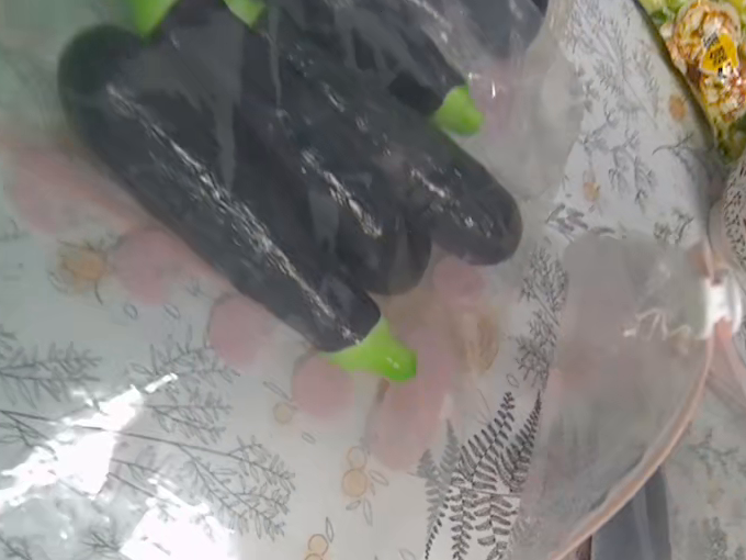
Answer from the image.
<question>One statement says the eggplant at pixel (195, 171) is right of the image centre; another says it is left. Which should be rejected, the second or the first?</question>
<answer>the first</answer>
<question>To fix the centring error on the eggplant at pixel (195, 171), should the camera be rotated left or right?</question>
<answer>left</answer>
